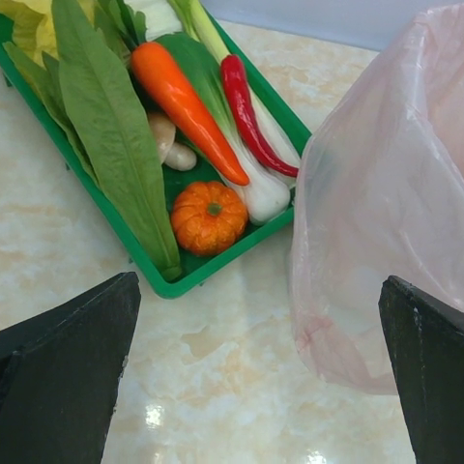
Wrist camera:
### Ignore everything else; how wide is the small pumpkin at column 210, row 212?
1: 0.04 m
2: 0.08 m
2

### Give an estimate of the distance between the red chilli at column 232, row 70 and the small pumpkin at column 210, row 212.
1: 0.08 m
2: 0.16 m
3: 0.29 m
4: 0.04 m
2

